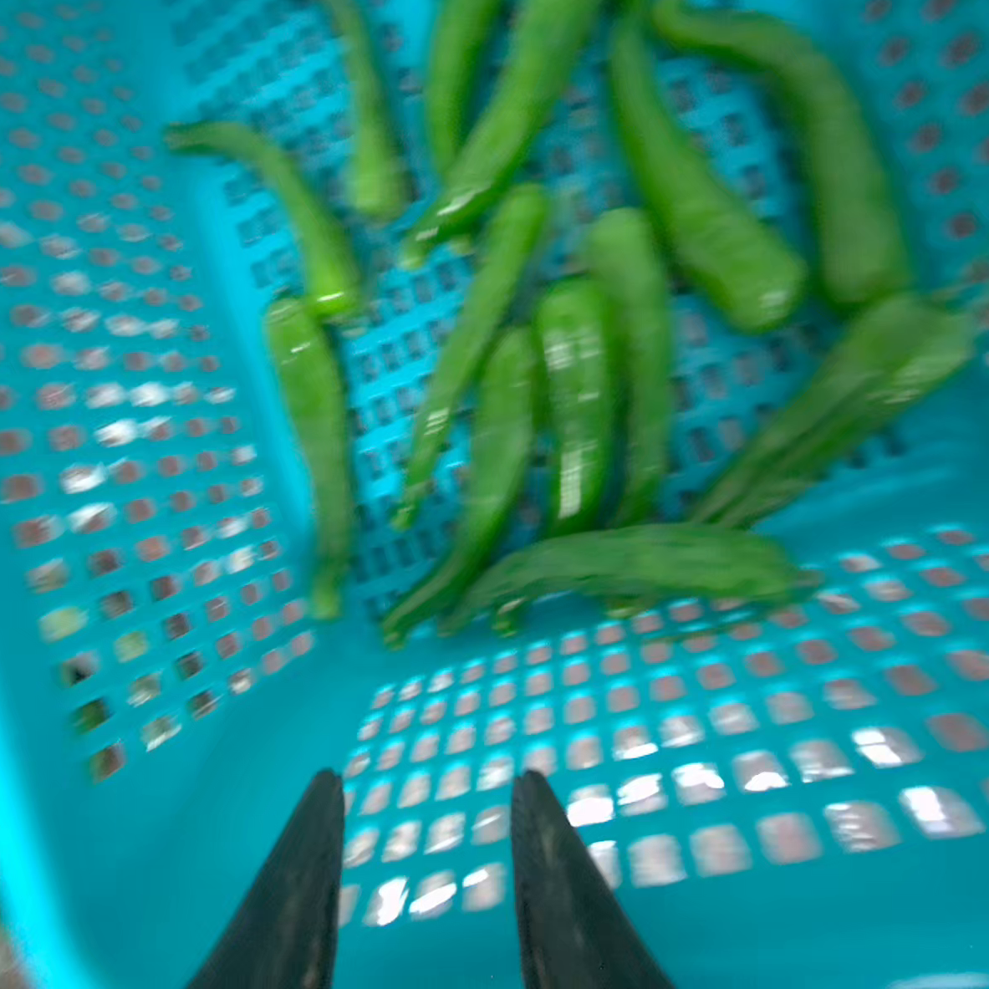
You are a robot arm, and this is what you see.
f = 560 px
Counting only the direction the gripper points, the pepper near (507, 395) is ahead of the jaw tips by 9.3 cm.
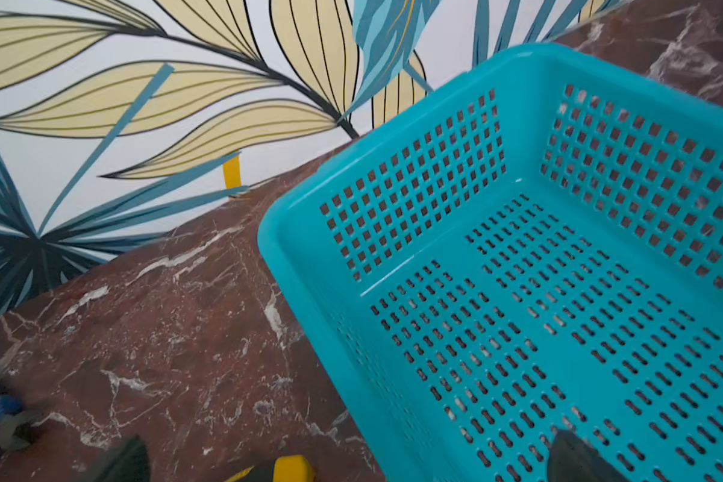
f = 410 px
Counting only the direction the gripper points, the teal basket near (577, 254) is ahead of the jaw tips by 20.5 cm.
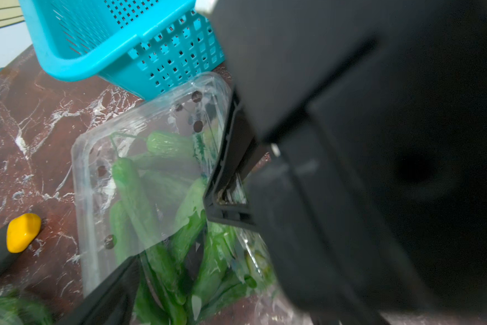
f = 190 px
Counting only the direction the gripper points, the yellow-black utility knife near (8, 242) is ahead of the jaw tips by 7.0 cm.
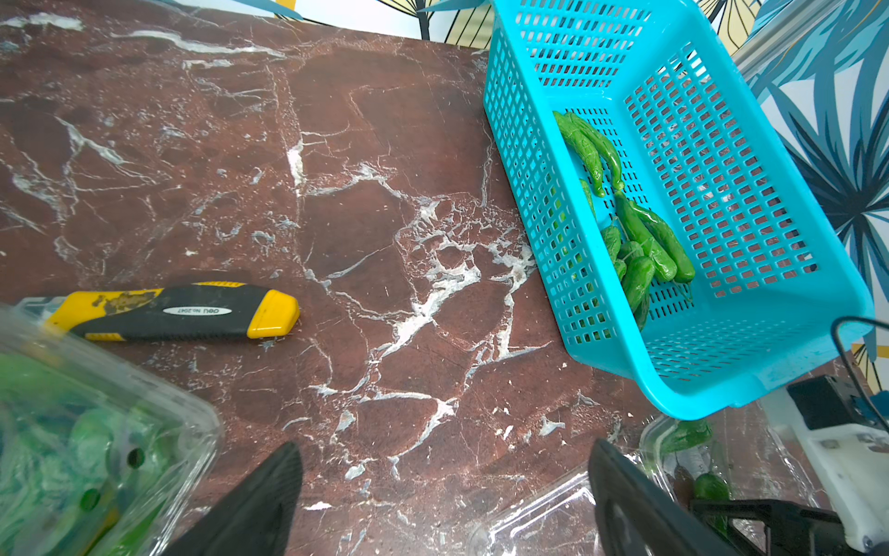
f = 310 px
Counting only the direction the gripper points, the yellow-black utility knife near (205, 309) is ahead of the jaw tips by 10.8 cm.
